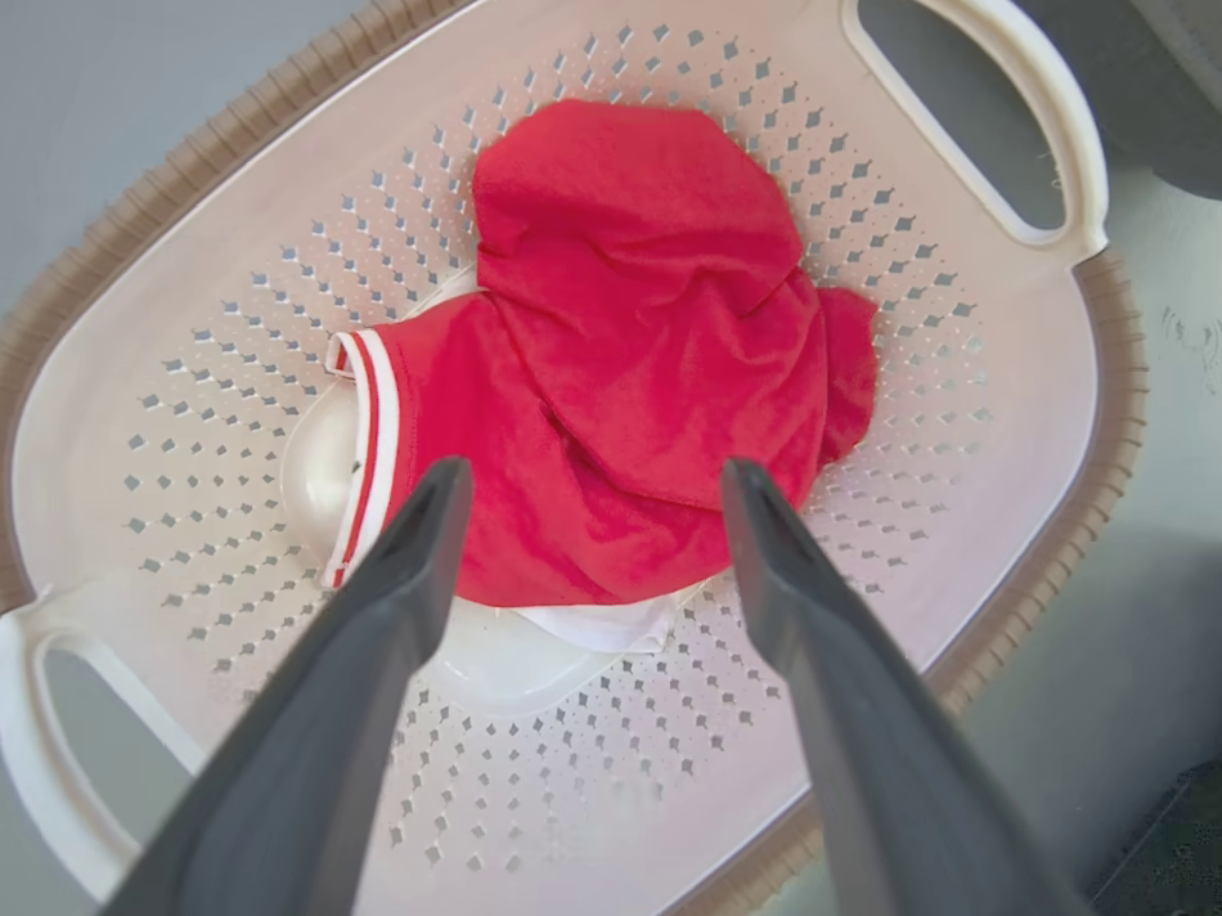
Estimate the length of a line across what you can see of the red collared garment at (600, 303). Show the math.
Real span ≈ 18.2 cm
Edge pixels: (598, 101), (604, 606)
Span in pixels = sqrt((604 - 598)^2 + (606 - 101)^2) = 505 px
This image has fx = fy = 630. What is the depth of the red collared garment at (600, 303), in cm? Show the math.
Distance = focal length * real span / span in pixels = 630 * 18.2 / 505 = 22.7 cm
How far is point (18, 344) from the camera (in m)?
0.142
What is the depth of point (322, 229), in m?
0.204
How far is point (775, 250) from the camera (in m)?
0.226
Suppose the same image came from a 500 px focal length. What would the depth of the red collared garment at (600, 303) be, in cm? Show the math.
Distance = focal length * real span / span in pixels = 500 * 18.2 / 505 = 18.0 cm
